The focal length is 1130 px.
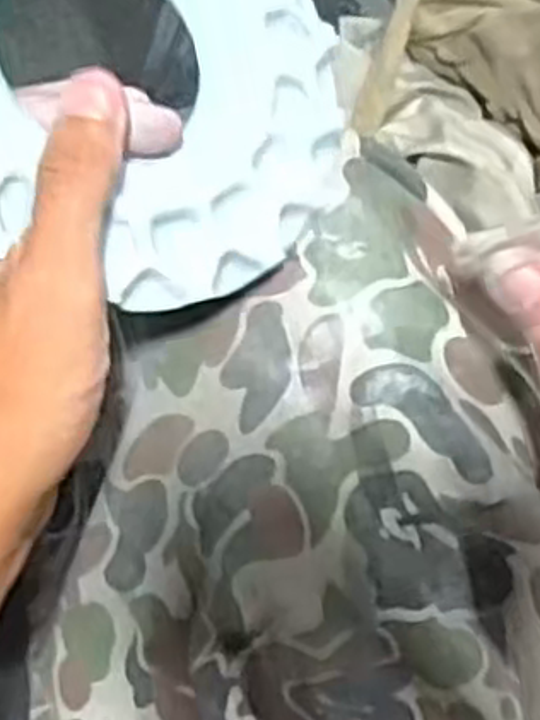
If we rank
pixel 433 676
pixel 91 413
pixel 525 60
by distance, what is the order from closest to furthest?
1. pixel 91 413
2. pixel 433 676
3. pixel 525 60

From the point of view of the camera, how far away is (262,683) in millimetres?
403

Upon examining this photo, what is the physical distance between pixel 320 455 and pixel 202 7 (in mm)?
150

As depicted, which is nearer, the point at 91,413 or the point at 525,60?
the point at 91,413

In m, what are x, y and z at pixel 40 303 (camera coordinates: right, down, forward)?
(-0.058, -0.014, 0.283)

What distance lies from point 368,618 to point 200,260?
128 millimetres

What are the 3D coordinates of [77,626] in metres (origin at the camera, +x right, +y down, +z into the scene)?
(-0.078, 0.108, 0.465)

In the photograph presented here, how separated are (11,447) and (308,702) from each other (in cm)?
16.2

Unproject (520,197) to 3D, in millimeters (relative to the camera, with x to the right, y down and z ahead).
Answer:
(153, -100, 705)

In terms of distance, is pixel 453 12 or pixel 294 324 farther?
pixel 453 12

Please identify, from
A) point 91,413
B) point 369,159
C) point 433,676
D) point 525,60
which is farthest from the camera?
point 525,60

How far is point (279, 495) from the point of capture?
0.373 metres

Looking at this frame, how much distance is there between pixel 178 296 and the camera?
0.327 metres

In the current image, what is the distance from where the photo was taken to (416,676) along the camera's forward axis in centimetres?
37.5

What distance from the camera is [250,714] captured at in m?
0.408

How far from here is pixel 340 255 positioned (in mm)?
374

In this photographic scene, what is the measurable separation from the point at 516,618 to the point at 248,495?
0.313 feet

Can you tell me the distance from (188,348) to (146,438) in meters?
0.044

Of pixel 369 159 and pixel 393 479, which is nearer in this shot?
pixel 393 479

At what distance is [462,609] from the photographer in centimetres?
37.5

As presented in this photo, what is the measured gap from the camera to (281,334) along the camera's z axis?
37.0 centimetres

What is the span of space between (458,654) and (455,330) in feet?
0.342

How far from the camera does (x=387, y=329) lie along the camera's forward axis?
1.239 ft
